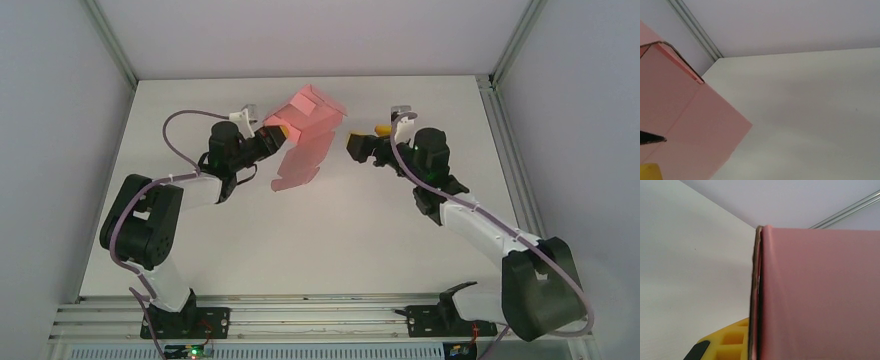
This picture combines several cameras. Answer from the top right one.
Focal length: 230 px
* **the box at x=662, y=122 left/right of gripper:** left
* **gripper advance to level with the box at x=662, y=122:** 0.07 meters
